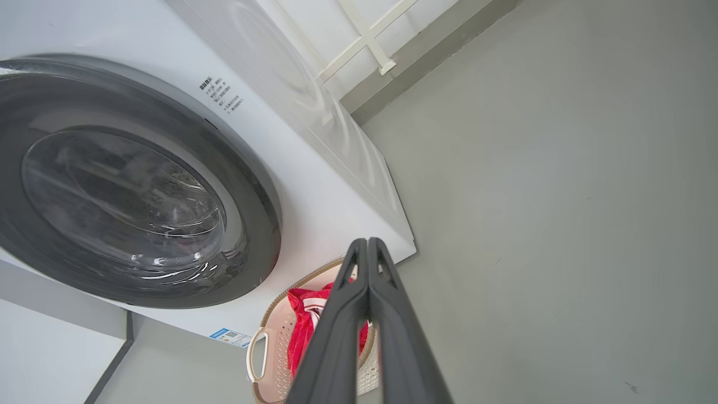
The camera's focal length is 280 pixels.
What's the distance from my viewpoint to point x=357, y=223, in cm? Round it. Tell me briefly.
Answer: Relative to the camera, point x=357, y=223 sits at a depth of 54 centimetres.
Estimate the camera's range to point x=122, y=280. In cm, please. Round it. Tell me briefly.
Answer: Relative to the camera, point x=122, y=280 sits at a depth of 55 centimetres.
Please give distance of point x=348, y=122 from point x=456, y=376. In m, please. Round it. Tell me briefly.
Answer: The distance separating point x=348, y=122 and point x=456, y=376 is roughly 0.66 metres.
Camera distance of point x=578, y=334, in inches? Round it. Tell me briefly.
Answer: The camera sees point x=578, y=334 at a depth of 15 inches.
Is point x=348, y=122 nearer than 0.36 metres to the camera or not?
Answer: no
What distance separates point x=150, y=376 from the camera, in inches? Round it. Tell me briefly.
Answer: Point x=150, y=376 lies at roughly 48 inches from the camera.
